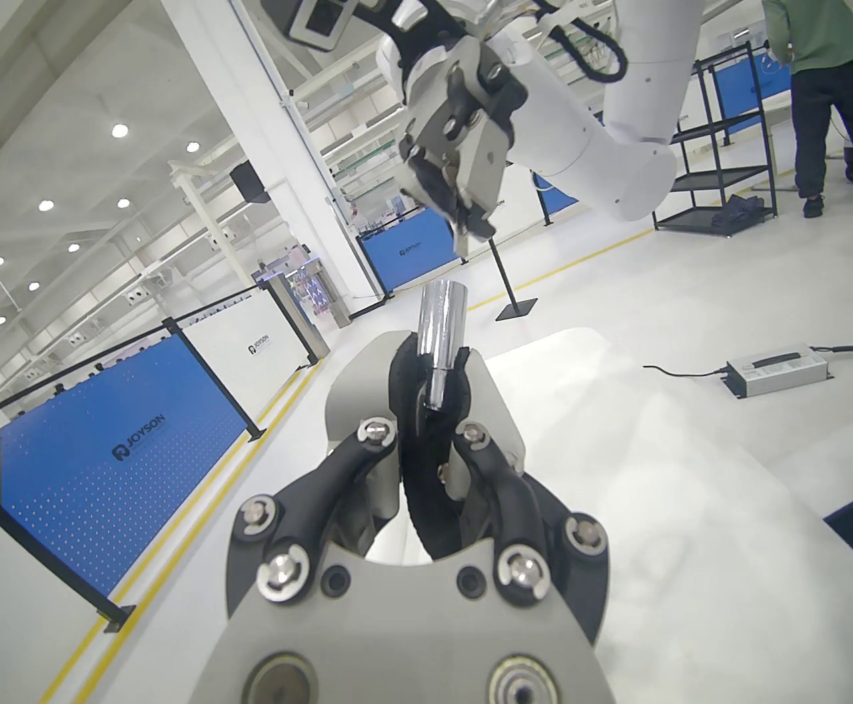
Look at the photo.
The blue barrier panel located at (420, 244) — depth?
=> 201.1 inches
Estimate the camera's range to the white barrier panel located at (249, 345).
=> 125.0 inches
